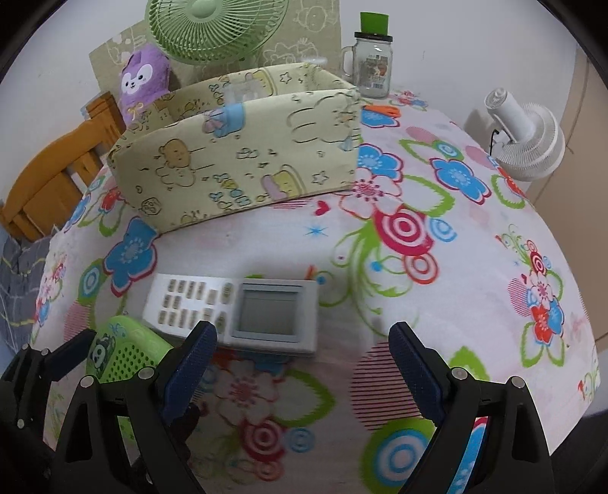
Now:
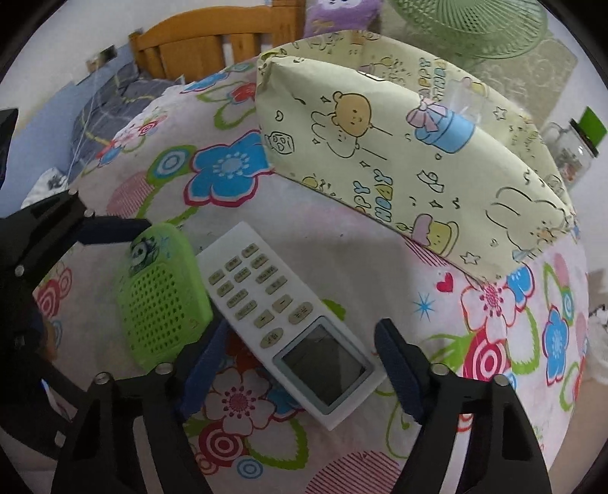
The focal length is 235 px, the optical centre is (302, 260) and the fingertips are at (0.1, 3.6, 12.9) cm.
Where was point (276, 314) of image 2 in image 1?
[212, 306]
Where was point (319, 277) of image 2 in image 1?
[232, 270]
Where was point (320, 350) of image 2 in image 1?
[260, 306]
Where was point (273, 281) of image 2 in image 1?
[197, 289]
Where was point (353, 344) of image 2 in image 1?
[278, 284]
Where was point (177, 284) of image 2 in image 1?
[140, 347]
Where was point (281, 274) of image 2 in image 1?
[199, 282]
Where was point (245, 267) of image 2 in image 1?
[175, 296]
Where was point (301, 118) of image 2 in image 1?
[152, 180]
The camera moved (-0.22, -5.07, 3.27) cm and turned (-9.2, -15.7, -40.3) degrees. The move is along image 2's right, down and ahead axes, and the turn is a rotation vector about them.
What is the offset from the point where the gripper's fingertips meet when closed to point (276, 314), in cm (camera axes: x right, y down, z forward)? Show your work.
In image 1: (212, 306)
Lens distortion: small
Without the rotation = (212, 306) rotated by (9.2, 15.7, 40.3) degrees = (280, 225)
Parallax in y = 225 - 314 = -89 px
Pixels from centre = 225 - 260 = -35 px
Depth = (focal length * move down - pixels from centre * move ahead) / parallax = (235 * (-5.07) - (-35) * 3.27) / (-89) = (-1191.45 - (-114.45)) / (-89) = -1077 / (-89) = 12.1 cm
Right of the camera = (x - centre x) * depth / focal length = (276 - 302) * 12.1 / 235 = -1.3 cm
Down from the camera = (y - centre y) * depth / focal length = (314 - 260) * 12.1 / 235 = 2.8 cm
From the fingertips = (right, down, depth) - fingertips = (-1.3, 2.8, 12.1) - (0.1, 3.6, 12.9) = (-1.4, -0.8, -0.8) cm
Between the fingers? yes
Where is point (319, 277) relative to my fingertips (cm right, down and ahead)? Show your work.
In image 1: (232, 270)
Lens distortion: small
Without the rotation = (232, 270) rotated by (9.2, 15.7, 40.3) degrees = (315, 210)
Parallax in y = 210 - 277 = -67 px
Pixels from centre = 210 - 260 = -50 px
Depth = (focal length * move down - pixels from centre * move ahead) / parallax = (235 * (-5.07) - (-50) * 3.27) / (-67) = (-1191.45 - (-163.5)) / (-67) = -1027.95 / (-67) = 15.3 cm
Right of the camera = (x - centre x) * depth / focal length = (319 - 302) * 15.3 / 235 = 1.1 cm
Down from the camera = (y - centre y) * depth / focal length = (277 - 260) * 15.3 / 235 = 1.1 cm
From the fingertips = (right, down, depth) - fingertips = (1.1, 1.1, 15.3) - (0.1, 3.6, 12.9) = (1.0, -2.5, 2.4) cm
Between the fingers? no
